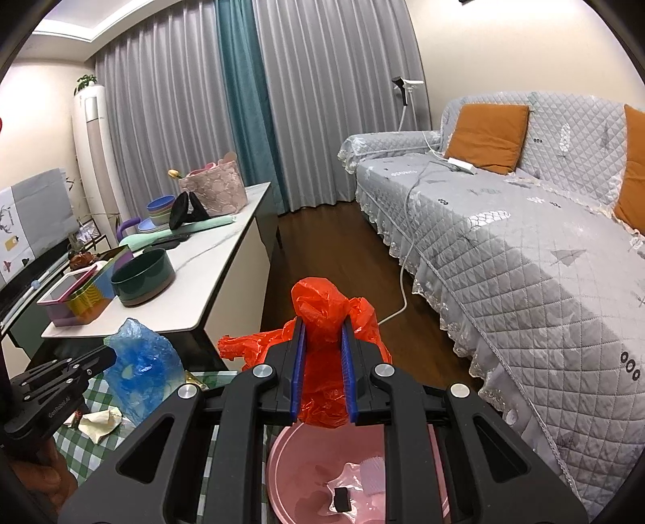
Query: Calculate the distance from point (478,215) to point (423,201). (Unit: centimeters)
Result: It's about 22.3cm.
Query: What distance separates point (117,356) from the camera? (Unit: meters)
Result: About 0.158m from the camera.
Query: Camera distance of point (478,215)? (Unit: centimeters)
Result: Maybe 46.8cm.
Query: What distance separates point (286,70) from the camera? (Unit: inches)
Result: Looks like 61.5in.
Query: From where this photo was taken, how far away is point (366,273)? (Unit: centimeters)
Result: Point (366,273) sits about 113.1cm away.
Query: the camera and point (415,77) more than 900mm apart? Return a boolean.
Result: True
